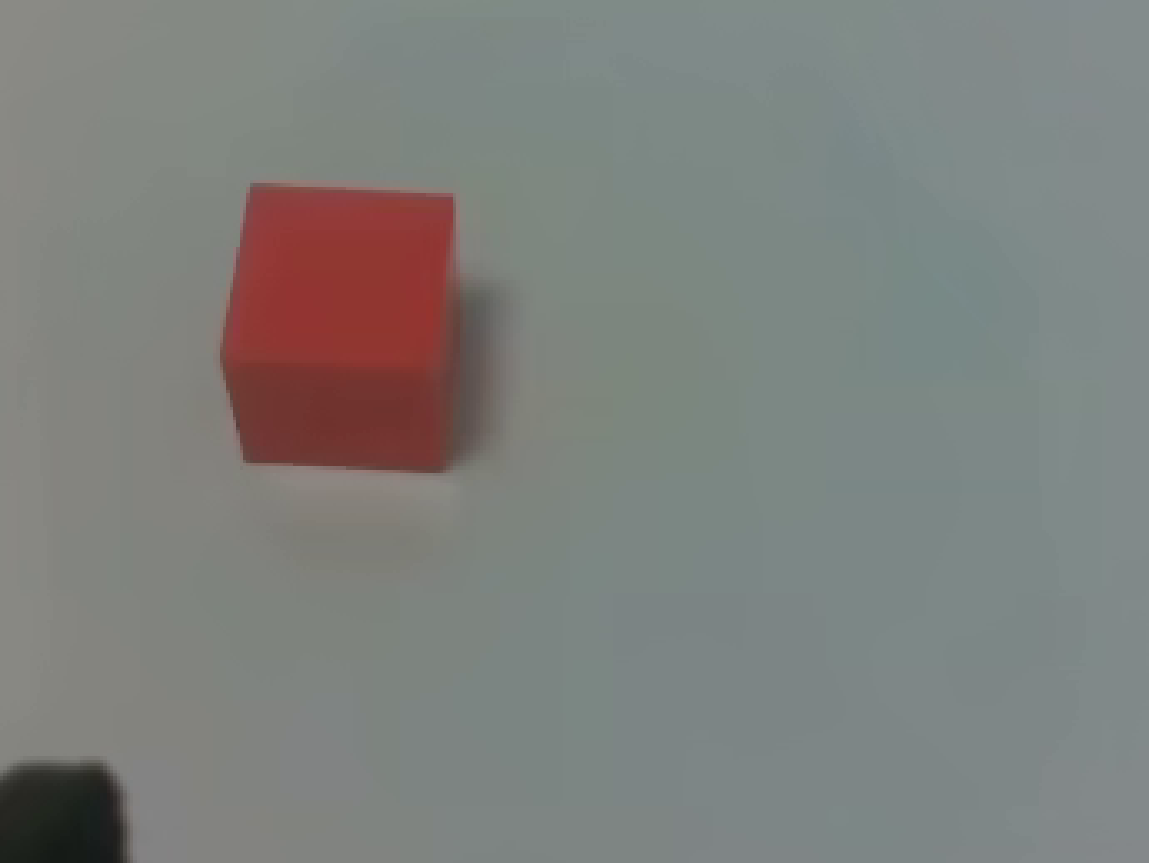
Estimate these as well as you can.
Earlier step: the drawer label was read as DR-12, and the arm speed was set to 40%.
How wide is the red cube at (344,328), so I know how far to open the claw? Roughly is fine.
Approximately 2 inches

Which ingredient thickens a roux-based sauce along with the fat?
flour

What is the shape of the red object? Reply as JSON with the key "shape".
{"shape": "cube"}

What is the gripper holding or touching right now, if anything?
nothing

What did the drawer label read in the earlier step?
DR-12

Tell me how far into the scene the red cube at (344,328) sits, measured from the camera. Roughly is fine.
Approximately 15 inches

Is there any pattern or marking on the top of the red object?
no, it's plain

